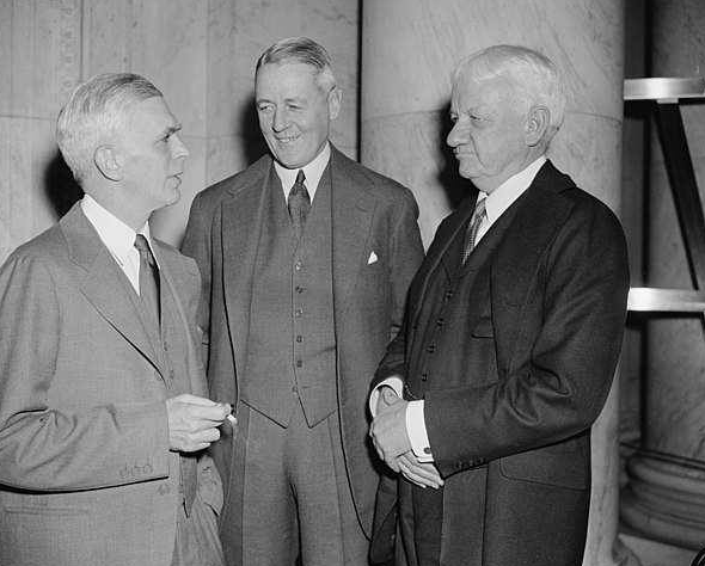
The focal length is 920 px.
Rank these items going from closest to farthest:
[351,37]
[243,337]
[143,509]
[143,509] < [243,337] < [351,37]

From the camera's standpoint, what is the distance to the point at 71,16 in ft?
10.3

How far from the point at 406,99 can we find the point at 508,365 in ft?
3.85

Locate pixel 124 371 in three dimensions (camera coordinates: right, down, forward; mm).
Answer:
(-534, 209, 2142)

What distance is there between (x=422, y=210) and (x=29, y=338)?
149 cm

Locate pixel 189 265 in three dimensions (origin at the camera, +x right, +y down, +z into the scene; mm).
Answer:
(-438, -47, 2454)

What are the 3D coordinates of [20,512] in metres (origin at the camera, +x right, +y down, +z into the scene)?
(-0.79, 0.55, 2.17)

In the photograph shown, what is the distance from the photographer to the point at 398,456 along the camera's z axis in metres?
2.36

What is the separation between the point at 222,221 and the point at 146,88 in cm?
56

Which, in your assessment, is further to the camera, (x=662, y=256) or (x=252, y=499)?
(x=662, y=256)

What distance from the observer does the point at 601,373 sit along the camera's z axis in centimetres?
217

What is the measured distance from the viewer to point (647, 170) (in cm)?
457

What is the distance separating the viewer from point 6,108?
307 cm

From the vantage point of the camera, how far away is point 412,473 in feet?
7.74

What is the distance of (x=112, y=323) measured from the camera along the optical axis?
212 cm

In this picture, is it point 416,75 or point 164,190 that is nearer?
point 164,190

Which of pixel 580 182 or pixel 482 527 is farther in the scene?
pixel 580 182

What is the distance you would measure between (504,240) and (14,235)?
1750 millimetres

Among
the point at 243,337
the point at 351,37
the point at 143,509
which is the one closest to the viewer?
the point at 143,509

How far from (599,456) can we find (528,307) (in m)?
1.21

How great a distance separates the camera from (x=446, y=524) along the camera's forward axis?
2347 mm

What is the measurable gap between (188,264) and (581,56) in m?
1.43

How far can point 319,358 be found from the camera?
2.59m
